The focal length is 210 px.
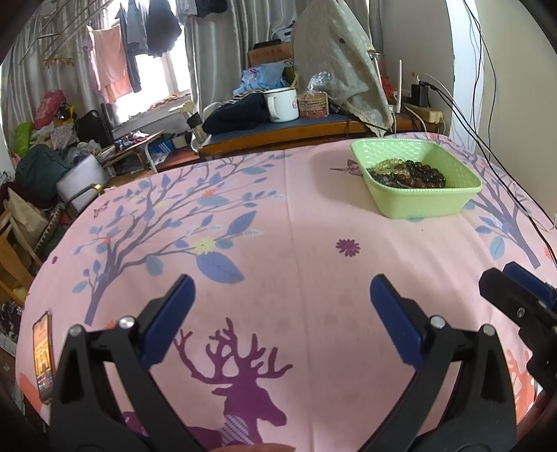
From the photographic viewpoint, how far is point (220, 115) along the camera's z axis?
0.50 m

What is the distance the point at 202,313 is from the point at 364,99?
21.38 inches

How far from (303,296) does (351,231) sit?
0.320 ft

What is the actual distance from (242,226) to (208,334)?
14.7 centimetres

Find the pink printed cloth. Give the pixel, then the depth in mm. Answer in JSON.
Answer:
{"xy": [296, 243], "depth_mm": 238}

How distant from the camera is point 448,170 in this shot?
0.860ft

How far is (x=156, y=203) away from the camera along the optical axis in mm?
370

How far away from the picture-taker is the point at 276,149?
51.1 centimetres

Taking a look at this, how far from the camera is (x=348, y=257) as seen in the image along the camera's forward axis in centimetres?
21.1

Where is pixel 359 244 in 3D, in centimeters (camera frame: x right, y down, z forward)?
(8.4, 2.7, 22.2)

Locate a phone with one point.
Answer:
[44, 358]

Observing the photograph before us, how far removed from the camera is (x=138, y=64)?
1147 millimetres

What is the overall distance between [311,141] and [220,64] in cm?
130.2

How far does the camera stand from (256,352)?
14.9 cm

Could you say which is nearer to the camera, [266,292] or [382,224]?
[266,292]

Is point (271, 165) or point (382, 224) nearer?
point (382, 224)

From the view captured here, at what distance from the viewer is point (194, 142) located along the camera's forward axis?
1461 millimetres

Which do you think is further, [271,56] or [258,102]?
[271,56]

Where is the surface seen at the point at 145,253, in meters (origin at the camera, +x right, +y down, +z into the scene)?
(-0.197, 0.049, 0.261)
